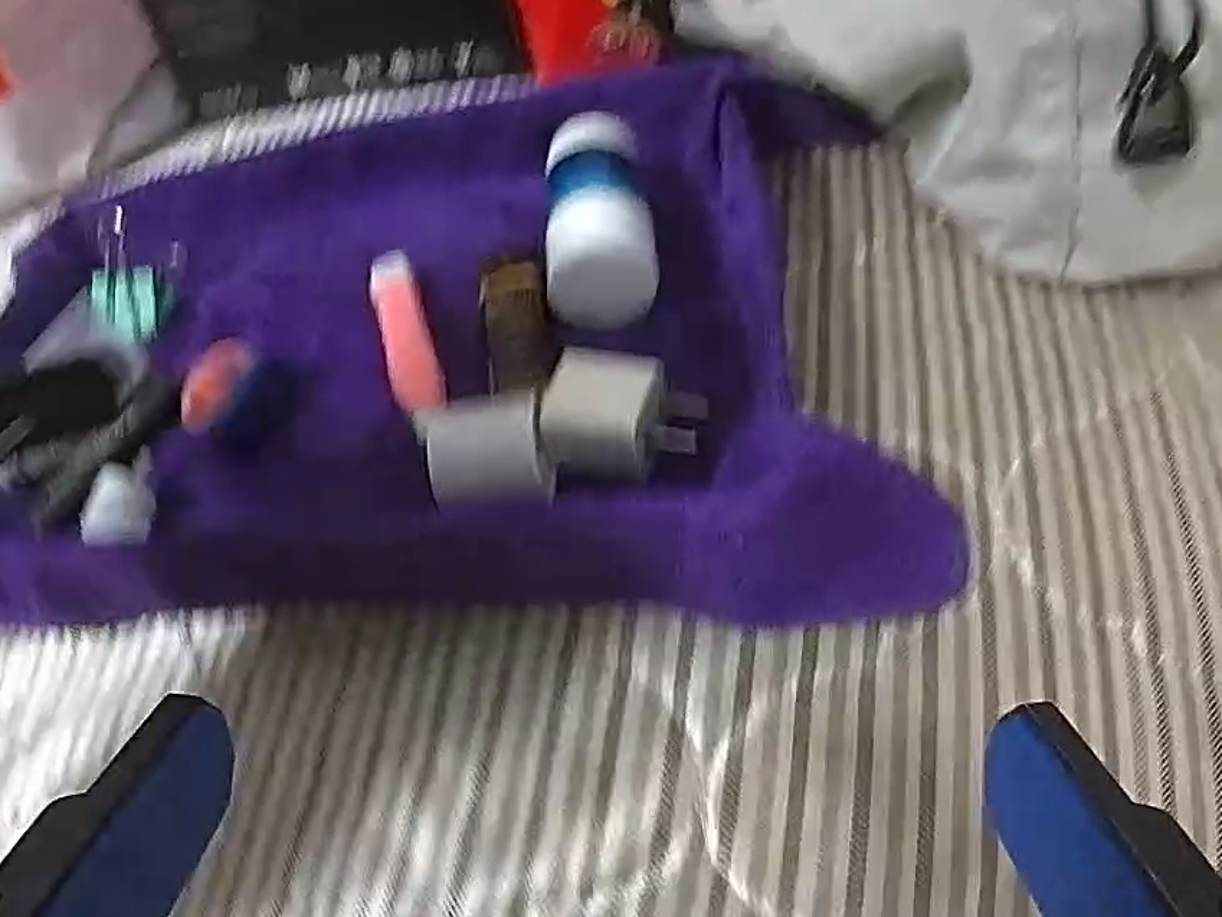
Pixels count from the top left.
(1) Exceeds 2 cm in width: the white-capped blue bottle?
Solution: yes
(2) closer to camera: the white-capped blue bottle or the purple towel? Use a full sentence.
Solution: Comparing the white-capped blue bottle with the purple towel, the nearer to the camera is the purple towel.
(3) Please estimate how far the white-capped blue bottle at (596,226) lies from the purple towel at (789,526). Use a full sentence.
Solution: In the real scene, the white-capped blue bottle at (596,226) and the purple towel at (789,526) are separated by 12.1 cm, point to point.
